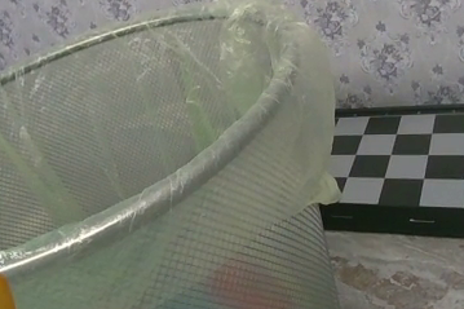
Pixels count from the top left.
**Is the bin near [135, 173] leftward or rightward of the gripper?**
Left.

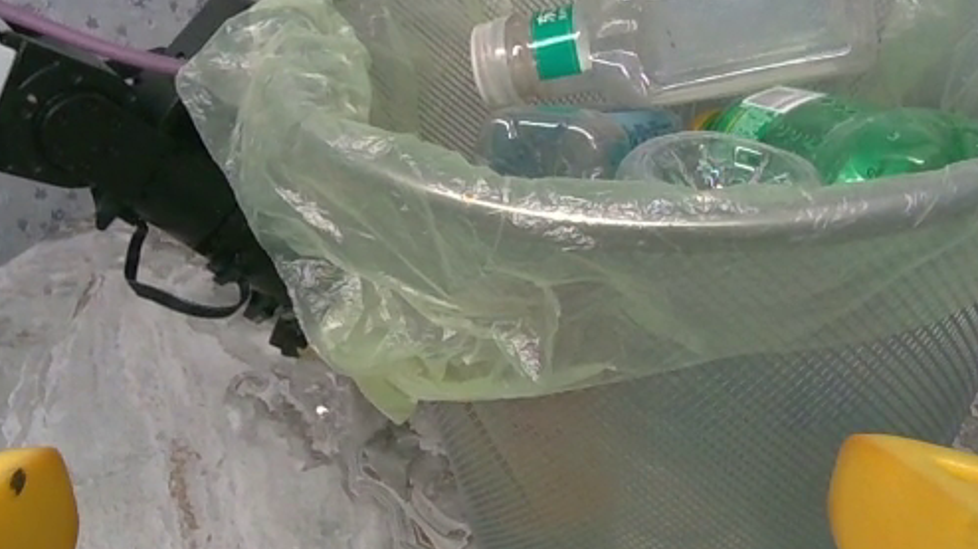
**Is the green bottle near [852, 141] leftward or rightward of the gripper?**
Right.

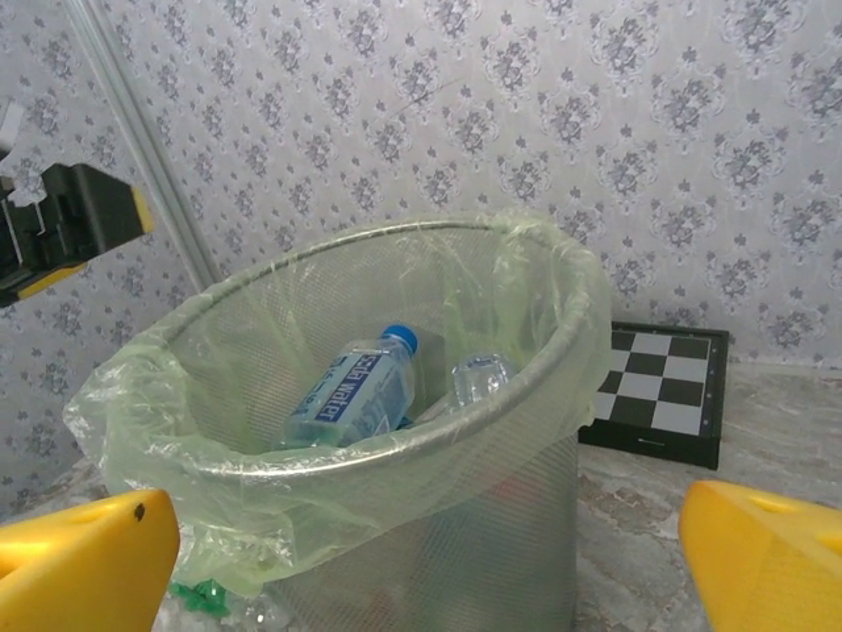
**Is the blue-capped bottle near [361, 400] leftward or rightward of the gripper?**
Left.

